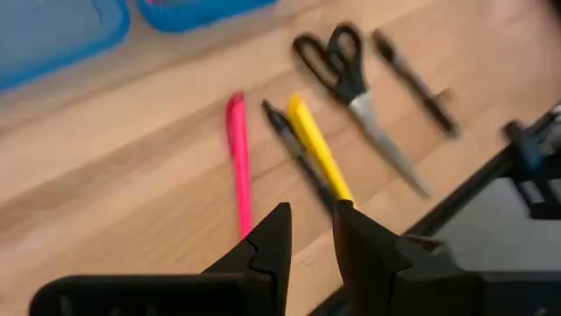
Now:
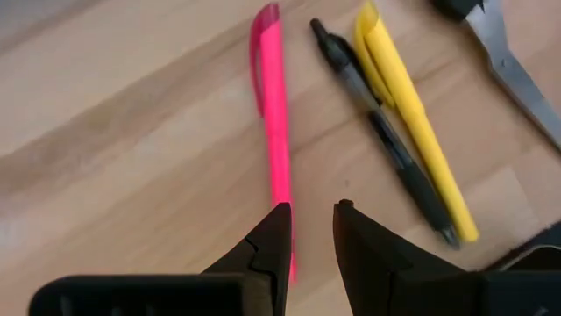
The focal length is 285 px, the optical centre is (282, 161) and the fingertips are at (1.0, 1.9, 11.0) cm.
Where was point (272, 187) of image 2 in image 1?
[238, 203]
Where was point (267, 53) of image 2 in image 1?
[236, 119]
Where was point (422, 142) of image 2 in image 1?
[330, 173]
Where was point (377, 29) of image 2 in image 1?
[302, 108]
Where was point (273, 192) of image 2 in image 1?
[239, 206]
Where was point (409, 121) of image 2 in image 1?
[322, 161]
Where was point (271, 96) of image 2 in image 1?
[239, 144]
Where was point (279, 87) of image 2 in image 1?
[244, 139]
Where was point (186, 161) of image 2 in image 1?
[179, 185]
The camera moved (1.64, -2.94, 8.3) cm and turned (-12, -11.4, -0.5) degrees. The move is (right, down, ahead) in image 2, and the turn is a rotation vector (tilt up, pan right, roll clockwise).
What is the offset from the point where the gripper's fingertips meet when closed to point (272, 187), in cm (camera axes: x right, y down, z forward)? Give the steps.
Same point in image 1: (238, 203)
Lens distortion: small
With the camera's turn undone = (238, 203) rotated by (12, 11.4, 0.5) degrees = (295, 143)
Disparity in y = 143 - 187 = -44 px
Pixels from centre = 143 - 161 = -18 px
Depth = (focal length · move down - pixels from centre · move ahead) / disparity = (285 · (-2.94) - (-18) · 8.3) / (-44) = (-837.9 - (-149.4)) / (-44) = -688.5 / (-44) = 15.6 cm
Right of the camera = (x - centre x) · depth / focal length = (272 - 282) · 15.6 / 285 = -0.5 cm
Down from the camera = (y - centre y) · depth / focal length = (187 - 161) · 15.6 / 285 = 1.4 cm
Offset = (right, down, depth) - fingertips = (-0.5, 1.4, 15.6) - (1.0, 1.9, 11.0) = (-1.5, -0.5, 4.6) cm
Between the fingers? no
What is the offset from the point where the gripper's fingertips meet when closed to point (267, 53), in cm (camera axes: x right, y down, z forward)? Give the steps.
Same point in image 1: (236, 119)
Lens distortion: small
With the camera's turn undone = (236, 119) rotated by (12, 11.4, 0.5) degrees = (293, 56)
Disparity in x = 293 - 267 = 26 px
Pixels from centre = 293 - 282 = 11 px
Depth = (focal length · move right - pixels from centre · move ahead) / disparity = (285 · 1.64 - 11 · 8.3) / 26 = (467.4 - 91.3) / 26 = 376.1 / 26 = 14.5 cm
Right of the camera = (x - centre x) · depth / focal length = (267 - 282) · 14.5 / 285 = -0.8 cm
Down from the camera = (y - centre y) · depth / focal length = (53 - 161) · 14.5 / 285 = -5.5 cm
Offset = (right, down, depth) - fingertips = (-0.8, -5.5, 14.5) - (1.0, 1.9, 11.0) = (-1.8, -7.4, 3.5) cm
Between the fingers? no
